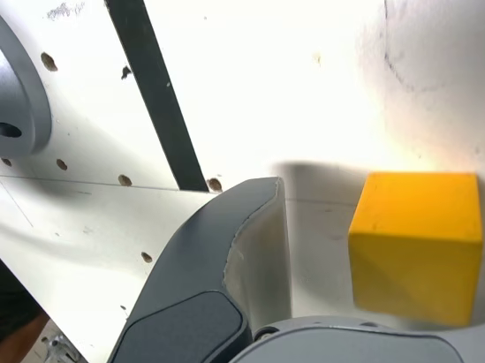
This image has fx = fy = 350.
Set the gripper width for the yellow cube: how wide is it?
0.039 metres
distance from camera to the yellow cube?
0.107 metres
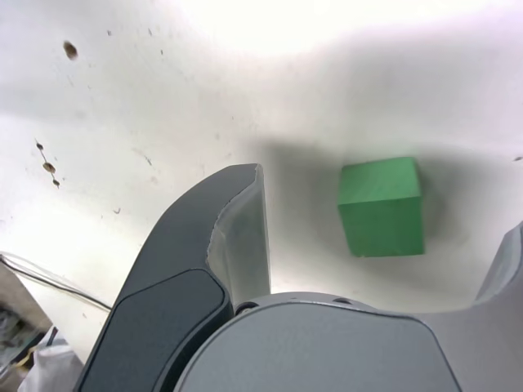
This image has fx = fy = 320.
Set the gripper width for the green cube: how wide is it?
0.040 metres
distance from camera to the green cube?
0.161 metres
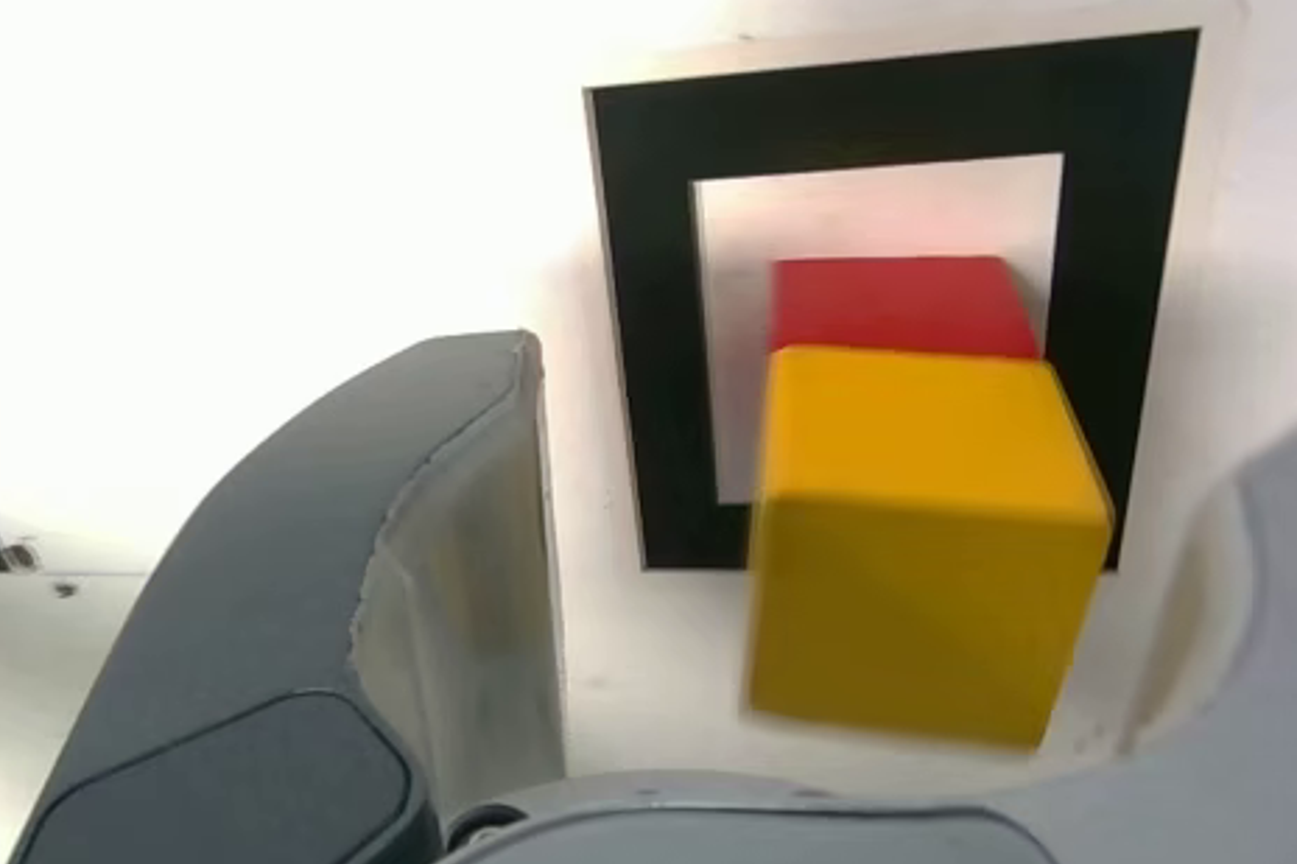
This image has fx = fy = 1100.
distance from camera to the red cube located at <901, 306>?
0.180 metres
